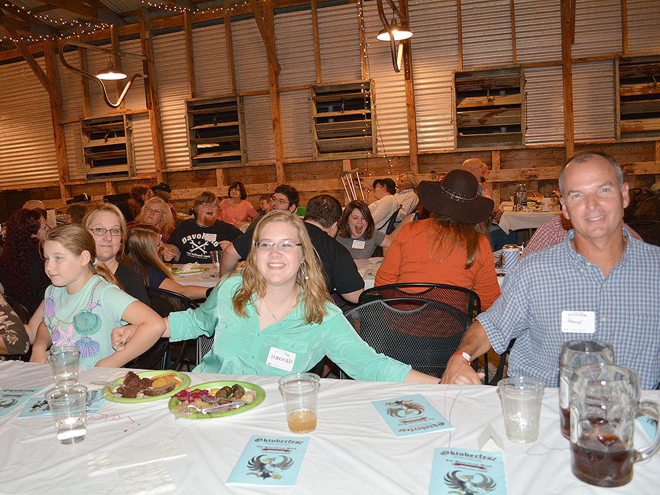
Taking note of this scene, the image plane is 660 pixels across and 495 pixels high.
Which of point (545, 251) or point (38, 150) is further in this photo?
point (38, 150)

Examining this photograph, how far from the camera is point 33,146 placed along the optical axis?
40.1ft

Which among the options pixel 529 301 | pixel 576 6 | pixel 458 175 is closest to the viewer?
pixel 529 301

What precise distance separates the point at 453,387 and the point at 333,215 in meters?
2.41

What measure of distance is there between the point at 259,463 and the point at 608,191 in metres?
1.62

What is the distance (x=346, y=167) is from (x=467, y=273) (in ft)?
24.2

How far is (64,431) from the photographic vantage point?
1453 millimetres

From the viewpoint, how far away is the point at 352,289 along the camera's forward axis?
3.53 m

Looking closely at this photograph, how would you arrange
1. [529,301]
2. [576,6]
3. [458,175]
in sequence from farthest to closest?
[576,6] > [458,175] > [529,301]

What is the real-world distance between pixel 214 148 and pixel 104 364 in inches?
362

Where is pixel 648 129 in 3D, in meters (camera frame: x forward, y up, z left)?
(8.84, 2.09, -5.62)

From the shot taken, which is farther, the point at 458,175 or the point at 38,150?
the point at 38,150

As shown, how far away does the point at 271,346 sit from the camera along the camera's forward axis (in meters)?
2.05

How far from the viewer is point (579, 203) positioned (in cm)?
197

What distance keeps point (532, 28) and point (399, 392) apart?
368 inches

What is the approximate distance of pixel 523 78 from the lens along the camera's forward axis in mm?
9151

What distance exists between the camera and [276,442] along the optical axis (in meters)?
1.39

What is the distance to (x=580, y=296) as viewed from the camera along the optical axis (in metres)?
2.00

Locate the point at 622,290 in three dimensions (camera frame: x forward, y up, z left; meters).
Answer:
(1.94, -0.17, -1.13)

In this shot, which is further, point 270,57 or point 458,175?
point 270,57

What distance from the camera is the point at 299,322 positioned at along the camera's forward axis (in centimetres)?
206

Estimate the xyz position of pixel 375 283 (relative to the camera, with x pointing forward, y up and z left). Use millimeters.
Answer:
(3353, -243, -303)

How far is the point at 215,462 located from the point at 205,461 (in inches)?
1.1
